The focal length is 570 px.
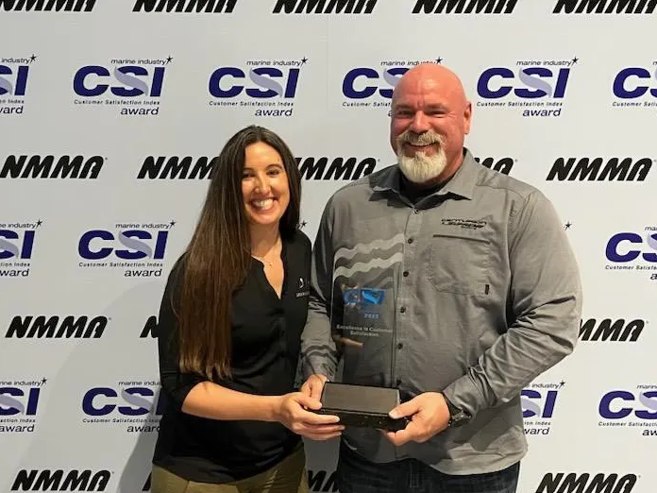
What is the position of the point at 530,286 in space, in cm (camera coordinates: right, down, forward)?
(45, 9, 128)

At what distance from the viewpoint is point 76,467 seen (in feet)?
6.59

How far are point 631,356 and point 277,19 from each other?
63.5 inches

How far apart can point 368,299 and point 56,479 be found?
1433mm

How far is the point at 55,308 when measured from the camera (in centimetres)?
194

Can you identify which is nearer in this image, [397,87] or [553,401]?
[397,87]

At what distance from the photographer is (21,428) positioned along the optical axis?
6.54ft

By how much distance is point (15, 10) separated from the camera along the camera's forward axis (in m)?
1.85

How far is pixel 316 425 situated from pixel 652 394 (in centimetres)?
135

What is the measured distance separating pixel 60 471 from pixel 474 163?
1745mm

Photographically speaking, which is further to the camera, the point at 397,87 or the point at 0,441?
the point at 0,441

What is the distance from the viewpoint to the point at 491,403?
126cm

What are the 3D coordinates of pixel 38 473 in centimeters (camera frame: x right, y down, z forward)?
(-102, 80, 201)

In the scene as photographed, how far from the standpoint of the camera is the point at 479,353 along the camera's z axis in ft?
4.33

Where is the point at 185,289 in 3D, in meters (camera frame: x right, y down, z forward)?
(-0.33, 0.10, 1.32)

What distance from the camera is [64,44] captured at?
1.86 metres

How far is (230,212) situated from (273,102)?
65 centimetres

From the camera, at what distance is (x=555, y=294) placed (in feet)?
4.16

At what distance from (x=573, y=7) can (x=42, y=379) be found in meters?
2.15

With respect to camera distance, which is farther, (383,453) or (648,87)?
(648,87)

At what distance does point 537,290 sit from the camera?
1271mm
